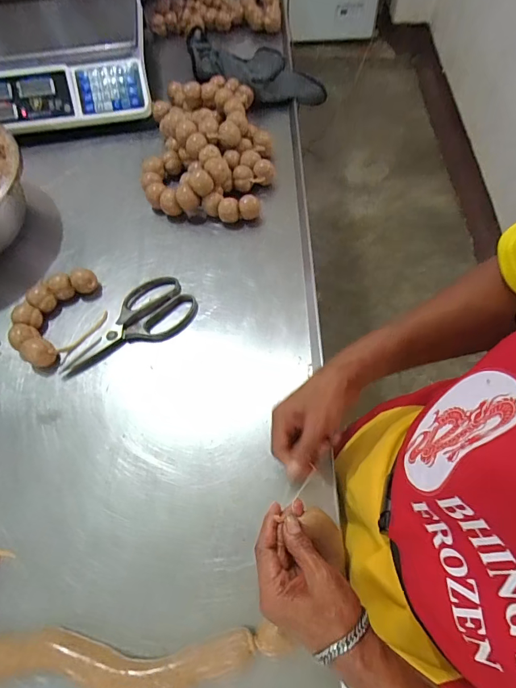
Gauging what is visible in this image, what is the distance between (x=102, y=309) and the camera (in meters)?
0.598

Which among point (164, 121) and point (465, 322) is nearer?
point (465, 322)

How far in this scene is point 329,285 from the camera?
5.056 ft

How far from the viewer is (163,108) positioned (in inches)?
29.21

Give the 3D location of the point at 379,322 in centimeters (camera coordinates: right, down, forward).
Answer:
(38.8, -6.4, 122.7)

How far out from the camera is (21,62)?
0.734m

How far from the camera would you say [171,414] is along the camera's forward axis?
0.507 metres

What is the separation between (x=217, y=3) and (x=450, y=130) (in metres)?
1.009

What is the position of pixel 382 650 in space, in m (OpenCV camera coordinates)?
(0.101, 0.249, 0.290)

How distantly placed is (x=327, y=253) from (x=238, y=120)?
37.12 inches

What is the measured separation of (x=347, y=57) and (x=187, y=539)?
2.524m

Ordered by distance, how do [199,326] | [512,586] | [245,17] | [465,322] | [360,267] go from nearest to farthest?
[512,586] → [465,322] → [199,326] → [245,17] → [360,267]

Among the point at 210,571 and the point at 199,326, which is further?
the point at 199,326

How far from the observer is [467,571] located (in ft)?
0.701

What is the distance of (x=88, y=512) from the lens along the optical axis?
0.454 m

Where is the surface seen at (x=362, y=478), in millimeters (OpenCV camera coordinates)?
(115, 148, 410)

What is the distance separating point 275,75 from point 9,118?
47.9 centimetres

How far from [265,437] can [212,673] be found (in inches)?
9.60

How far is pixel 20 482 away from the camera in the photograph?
47.8 cm

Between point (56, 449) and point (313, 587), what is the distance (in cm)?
36.2

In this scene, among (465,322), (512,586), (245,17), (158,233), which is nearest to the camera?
(512,586)

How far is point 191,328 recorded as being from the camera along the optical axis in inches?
22.31

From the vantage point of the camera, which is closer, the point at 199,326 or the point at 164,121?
the point at 199,326
